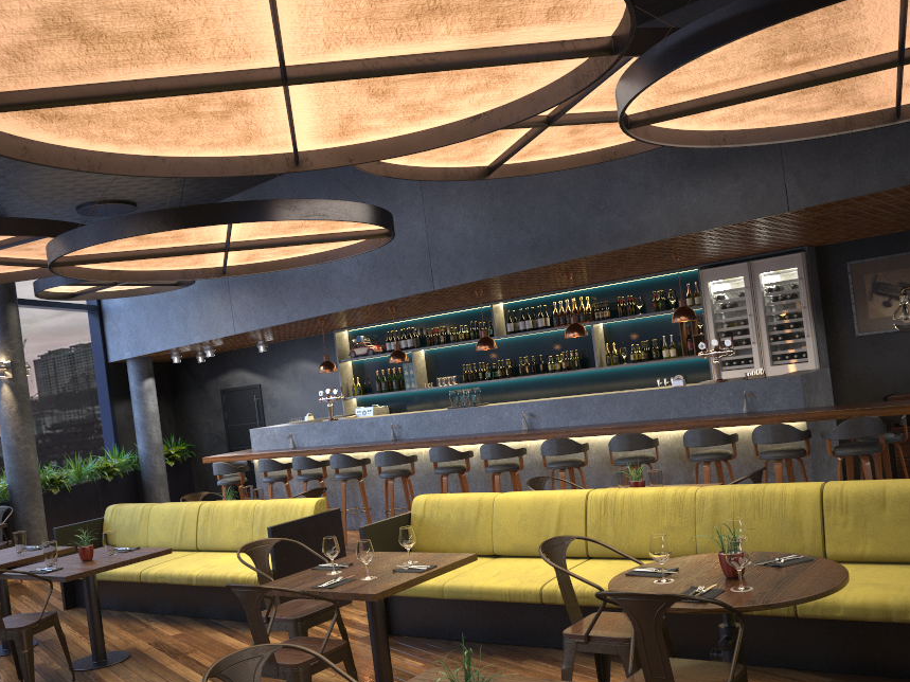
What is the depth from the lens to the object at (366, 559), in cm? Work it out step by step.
Edge pixels: (364, 539), (367, 581)
Actual size across the view ≈ 22.7 cm
Size in the image = √((367 − 364)² + (581 − 539)²) = 42 px
Focal length ≈ 940 px
Distance from the camera = focal length × actual size / size in the image = 940 × 22.7 / 42 = 508.0 cm
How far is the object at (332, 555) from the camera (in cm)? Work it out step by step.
Edge pixels: (333, 535), (333, 574)
Actual size across the view ≈ 22.0 cm
Size in the image = 574 − 535 = 39 px
Distance from the camera = focal length × actual size / size in the image = 940 × 22.0 / 39 = 530.3 cm
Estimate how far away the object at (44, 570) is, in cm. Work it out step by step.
Edge pixels: (25, 571), (60, 571)
Actual size across the view ≈ 25.0 cm
Size in the image = 60 − 25 = 35 px
Distance from the camera = focal length × actual size / size in the image = 940 × 25.0 / 35 = 671.4 cm
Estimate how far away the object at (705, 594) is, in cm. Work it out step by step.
Edge pixels: (684, 593), (724, 590)
Actual size across the view ≈ 16.6 cm
Size in the image = √((724 − 684)² + (593 − 590)²) = 40 px
Distance from the camera = focal length × actual size / size in the image = 940 × 16.6 / 40 = 390.1 cm
